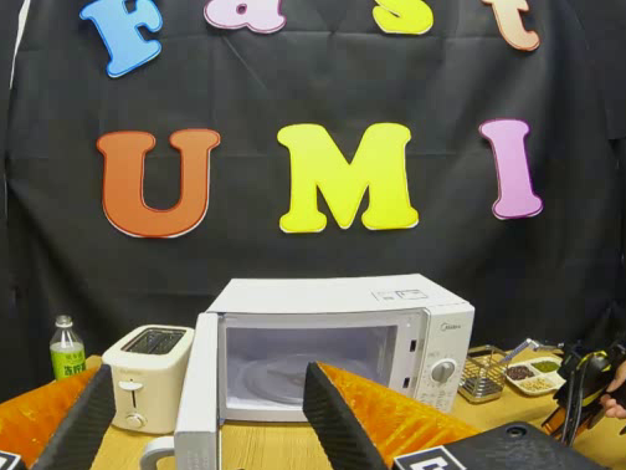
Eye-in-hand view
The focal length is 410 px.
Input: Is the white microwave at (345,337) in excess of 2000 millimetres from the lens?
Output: no
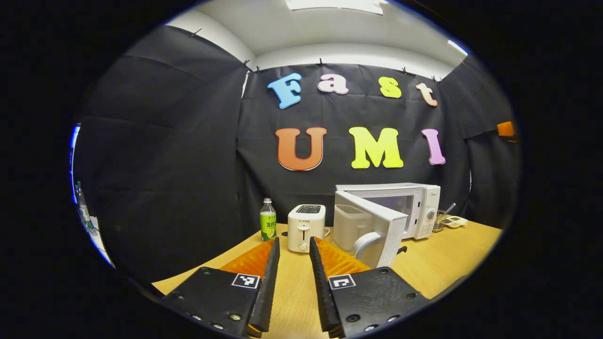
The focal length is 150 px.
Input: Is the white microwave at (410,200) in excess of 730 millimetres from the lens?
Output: no
